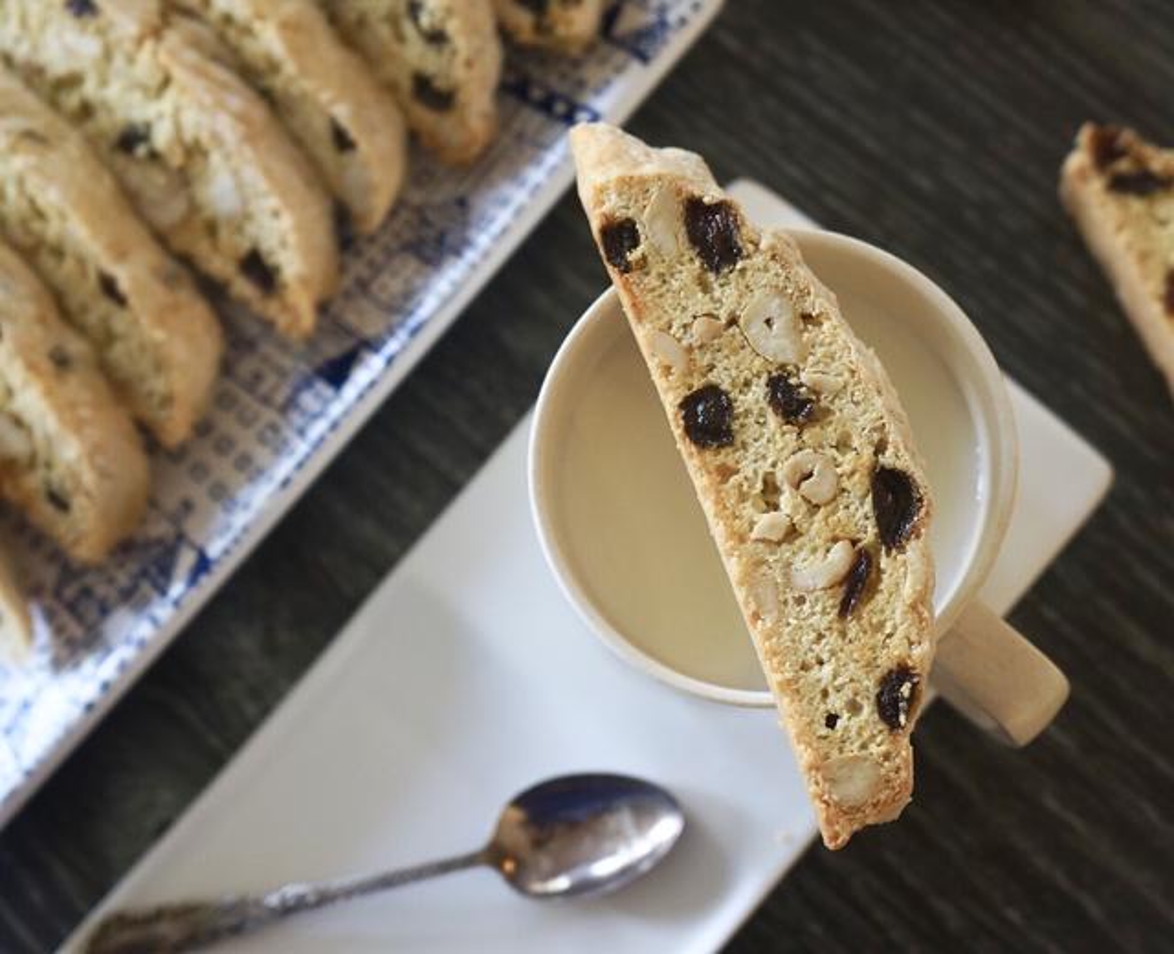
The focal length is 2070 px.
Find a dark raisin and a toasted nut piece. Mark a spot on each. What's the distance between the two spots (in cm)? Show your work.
Dark raisin: pixel (896, 507), depth ≈ 32.3 cm
Toasted nut piece: pixel (773, 329), depth ≈ 32.8 cm
Gap in the image plane ≈ 3.4 cm
Depth gap = 32.8 − 32.3 = 0.5 cm
Straight-line distance = √(gap in the image plane² + depth gap²) = √(3.4² + 0.5²) = 3.4 cm
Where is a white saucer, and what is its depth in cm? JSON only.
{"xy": [521, 720], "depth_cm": 43.6}
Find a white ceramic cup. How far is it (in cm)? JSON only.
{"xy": [668, 540], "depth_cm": 37.2}
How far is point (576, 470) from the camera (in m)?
0.368
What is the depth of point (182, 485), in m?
0.471
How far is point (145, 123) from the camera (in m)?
0.465
